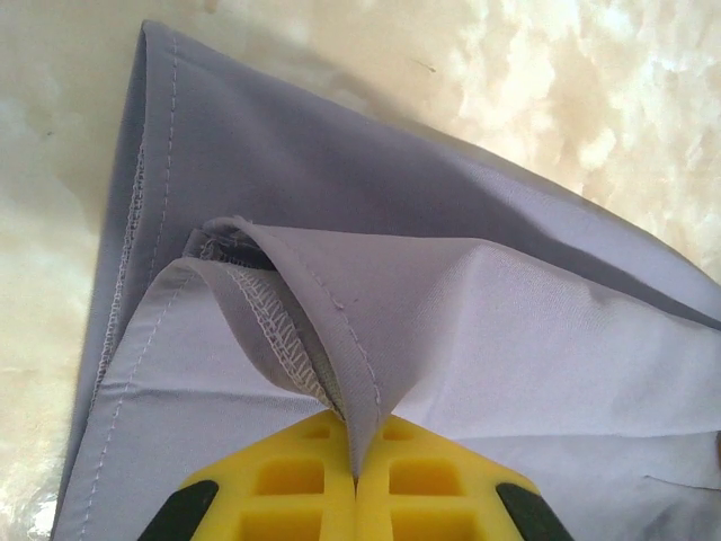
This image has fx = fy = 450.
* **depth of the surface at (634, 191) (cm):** 22.4
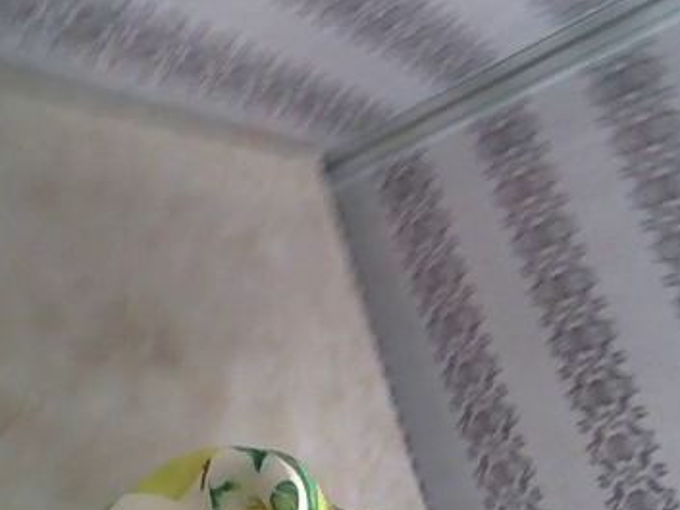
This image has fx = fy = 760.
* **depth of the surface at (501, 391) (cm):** 86.9
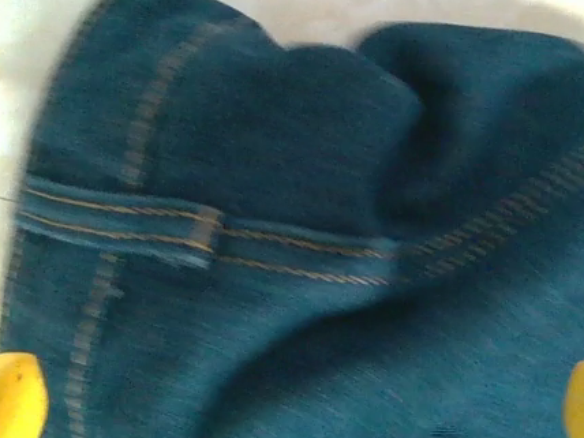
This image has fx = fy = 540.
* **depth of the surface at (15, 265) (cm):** 16.5
